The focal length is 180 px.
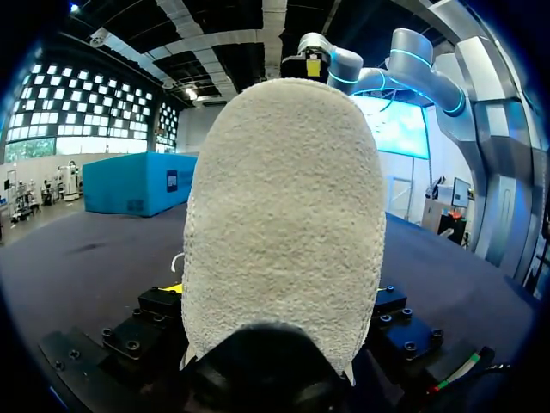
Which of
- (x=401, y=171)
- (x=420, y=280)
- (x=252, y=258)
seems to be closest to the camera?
(x=252, y=258)

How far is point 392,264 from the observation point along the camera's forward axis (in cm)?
18.8

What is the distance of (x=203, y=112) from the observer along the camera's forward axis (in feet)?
17.994

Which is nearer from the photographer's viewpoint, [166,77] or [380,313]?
[380,313]

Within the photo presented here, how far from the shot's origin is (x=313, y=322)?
0.041 metres

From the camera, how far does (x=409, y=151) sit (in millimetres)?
1496

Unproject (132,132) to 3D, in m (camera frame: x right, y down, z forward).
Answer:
(-4.268, -2.354, 3.909)

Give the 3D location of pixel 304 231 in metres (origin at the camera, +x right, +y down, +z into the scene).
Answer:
(0.007, 0.005, 0.043)

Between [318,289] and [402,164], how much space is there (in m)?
3.545

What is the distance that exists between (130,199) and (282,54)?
5.446 metres

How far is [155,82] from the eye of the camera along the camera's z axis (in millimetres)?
3653

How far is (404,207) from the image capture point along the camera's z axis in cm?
267.4

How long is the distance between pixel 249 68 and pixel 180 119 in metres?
3.054

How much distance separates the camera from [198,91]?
5.015 m

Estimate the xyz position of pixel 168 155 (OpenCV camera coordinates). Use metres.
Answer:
(-0.259, -0.136, 0.379)

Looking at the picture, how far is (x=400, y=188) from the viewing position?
2.684 meters

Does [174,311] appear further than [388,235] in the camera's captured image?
No

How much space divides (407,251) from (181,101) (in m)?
7.324

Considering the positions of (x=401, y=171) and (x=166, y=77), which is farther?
(x=166, y=77)

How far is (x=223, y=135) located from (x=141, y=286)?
160 mm

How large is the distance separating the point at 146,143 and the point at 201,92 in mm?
2629

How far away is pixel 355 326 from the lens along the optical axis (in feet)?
0.135

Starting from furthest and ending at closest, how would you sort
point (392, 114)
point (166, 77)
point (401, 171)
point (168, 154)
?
point (166, 77) → point (401, 171) → point (392, 114) → point (168, 154)
